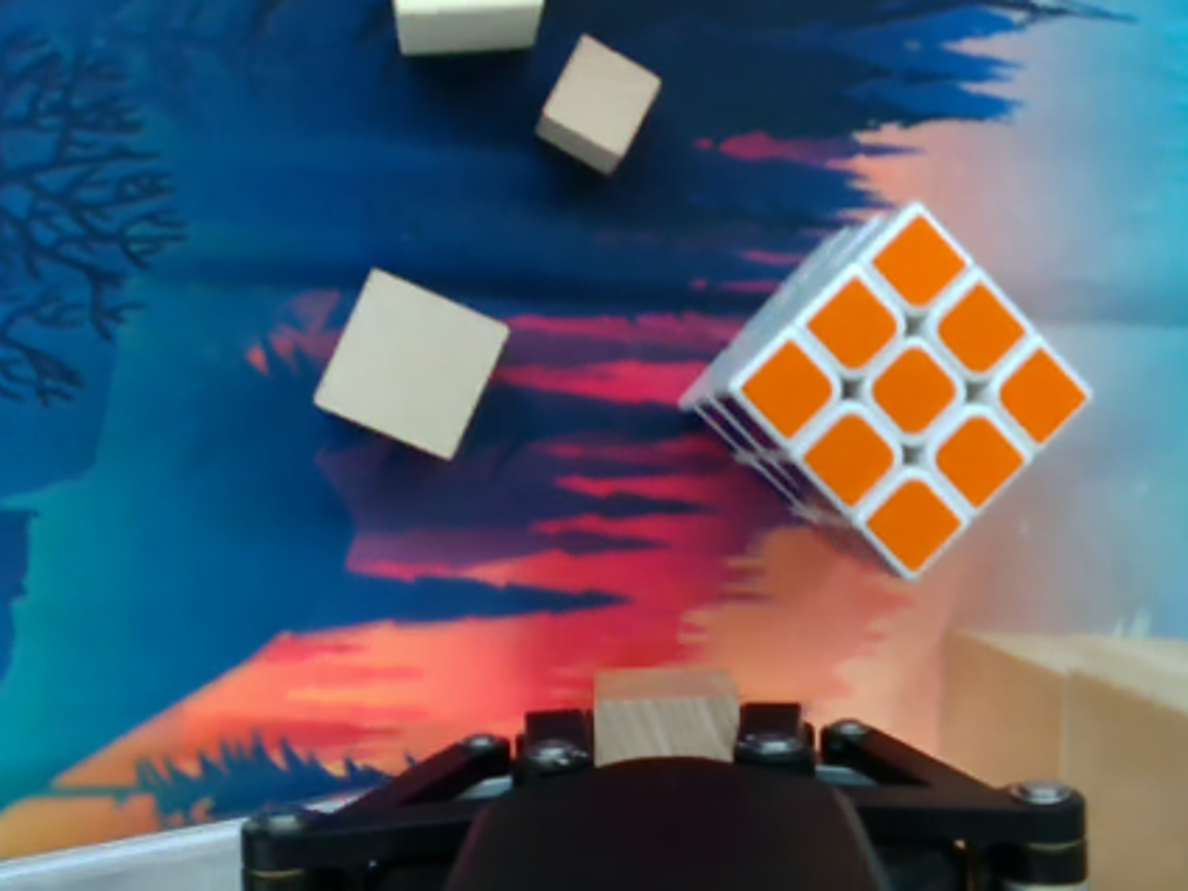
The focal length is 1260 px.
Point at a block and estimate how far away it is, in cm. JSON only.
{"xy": [416, 357], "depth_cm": 25.9}
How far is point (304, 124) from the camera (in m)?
0.285
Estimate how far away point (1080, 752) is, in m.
0.243
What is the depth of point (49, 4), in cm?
27.6
